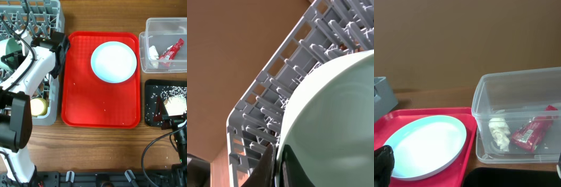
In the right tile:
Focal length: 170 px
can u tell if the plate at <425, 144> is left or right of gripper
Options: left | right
left
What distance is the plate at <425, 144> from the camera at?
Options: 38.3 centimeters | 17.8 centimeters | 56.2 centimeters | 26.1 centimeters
38.3 centimeters
